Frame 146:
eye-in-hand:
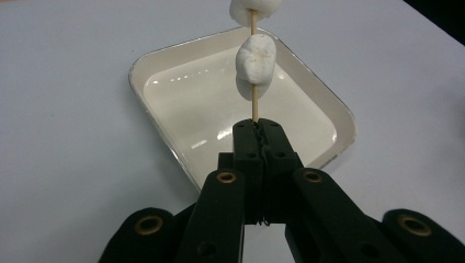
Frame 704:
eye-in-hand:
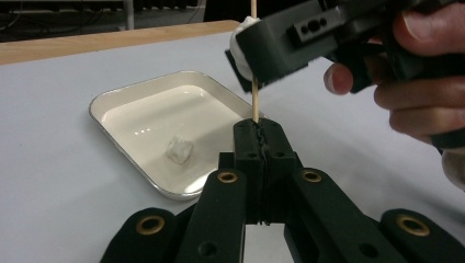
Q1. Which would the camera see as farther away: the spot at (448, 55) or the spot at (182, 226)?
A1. The spot at (448, 55)

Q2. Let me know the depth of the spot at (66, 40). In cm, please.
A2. 37.5 centimeters

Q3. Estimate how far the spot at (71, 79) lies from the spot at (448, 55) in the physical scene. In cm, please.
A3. 34.2 centimeters

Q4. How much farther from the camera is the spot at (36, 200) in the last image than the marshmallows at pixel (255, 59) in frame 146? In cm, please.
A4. 8.3 centimeters

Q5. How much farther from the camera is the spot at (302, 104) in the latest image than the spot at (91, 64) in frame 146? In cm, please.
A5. 15.2 centimeters

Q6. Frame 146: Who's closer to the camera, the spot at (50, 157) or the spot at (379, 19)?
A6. The spot at (50, 157)

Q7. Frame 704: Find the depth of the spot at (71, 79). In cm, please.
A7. 27.7 centimeters

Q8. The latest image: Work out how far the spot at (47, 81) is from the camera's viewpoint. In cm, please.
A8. 26.5 centimeters

